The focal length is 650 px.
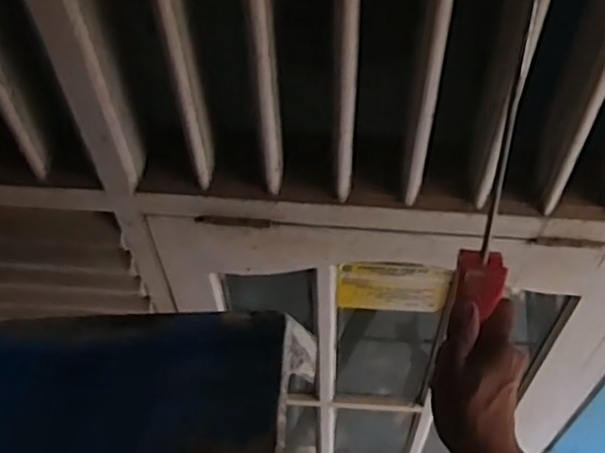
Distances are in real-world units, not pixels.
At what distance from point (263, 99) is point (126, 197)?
0.223m

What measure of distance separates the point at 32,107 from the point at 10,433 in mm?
336

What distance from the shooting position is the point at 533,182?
2.383 ft

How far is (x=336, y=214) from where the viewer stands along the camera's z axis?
2.515 ft

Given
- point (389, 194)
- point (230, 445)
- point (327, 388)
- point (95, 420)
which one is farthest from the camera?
point (327, 388)

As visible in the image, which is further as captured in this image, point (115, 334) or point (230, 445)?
point (115, 334)

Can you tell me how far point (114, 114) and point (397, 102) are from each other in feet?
0.941

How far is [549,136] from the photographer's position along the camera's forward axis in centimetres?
70.1

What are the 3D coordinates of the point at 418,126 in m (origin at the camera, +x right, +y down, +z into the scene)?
(0.117, -0.095, 0.666)

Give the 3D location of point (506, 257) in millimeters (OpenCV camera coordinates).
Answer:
(247, 40, 768)

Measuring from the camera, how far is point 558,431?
3.815 feet

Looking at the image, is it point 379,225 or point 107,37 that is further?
point 379,225

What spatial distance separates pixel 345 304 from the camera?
91.9 centimetres

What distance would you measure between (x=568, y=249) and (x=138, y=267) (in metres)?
0.548

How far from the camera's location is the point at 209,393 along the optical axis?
0.610 m

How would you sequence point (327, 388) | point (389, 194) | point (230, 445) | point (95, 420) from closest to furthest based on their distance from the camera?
point (230, 445), point (95, 420), point (389, 194), point (327, 388)

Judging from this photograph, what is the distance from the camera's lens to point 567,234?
29.49 inches

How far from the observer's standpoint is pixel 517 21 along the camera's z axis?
0.576 m

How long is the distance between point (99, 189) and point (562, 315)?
0.626m

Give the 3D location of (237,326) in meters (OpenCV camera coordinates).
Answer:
(-0.060, 0.099, 0.622)

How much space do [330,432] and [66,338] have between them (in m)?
0.733

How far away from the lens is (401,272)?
0.859m
